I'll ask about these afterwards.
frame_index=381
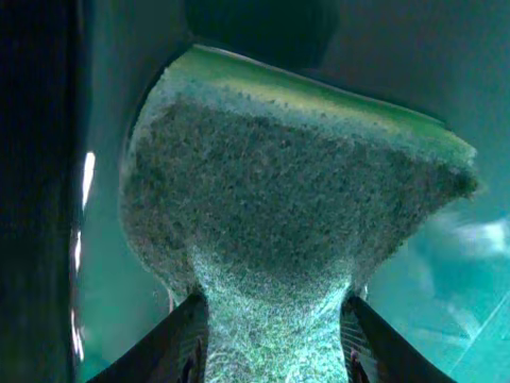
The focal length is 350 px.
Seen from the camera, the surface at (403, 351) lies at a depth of 0.06 metres.
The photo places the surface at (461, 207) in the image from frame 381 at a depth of 0.10 metres.
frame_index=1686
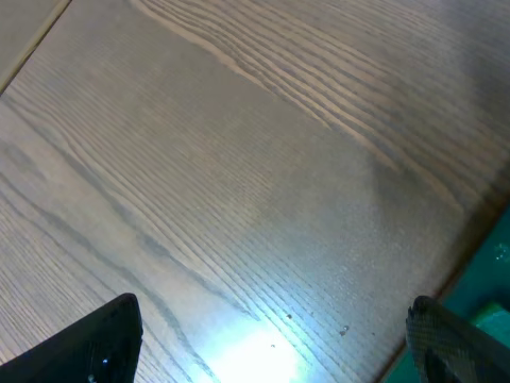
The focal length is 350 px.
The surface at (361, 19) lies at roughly 0.34 metres from the camera.
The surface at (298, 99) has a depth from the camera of 0.34 metres.
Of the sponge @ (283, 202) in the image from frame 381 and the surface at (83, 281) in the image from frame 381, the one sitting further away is the surface at (83, 281) in the image from frame 381.
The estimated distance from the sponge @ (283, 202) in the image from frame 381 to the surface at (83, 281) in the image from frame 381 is 0.07 metres.
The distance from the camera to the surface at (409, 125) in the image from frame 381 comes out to 0.07 metres.
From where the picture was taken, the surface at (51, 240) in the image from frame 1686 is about 0.39 metres away.
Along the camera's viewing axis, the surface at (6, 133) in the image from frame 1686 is 0.44 metres out.
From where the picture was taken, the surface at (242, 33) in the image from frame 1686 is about 0.37 metres away.
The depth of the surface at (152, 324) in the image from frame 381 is 0.12 metres.
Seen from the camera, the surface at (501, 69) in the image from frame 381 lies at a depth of 0.08 metres.
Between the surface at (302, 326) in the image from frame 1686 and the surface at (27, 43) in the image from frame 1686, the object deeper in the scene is the surface at (27, 43) in the image from frame 1686.
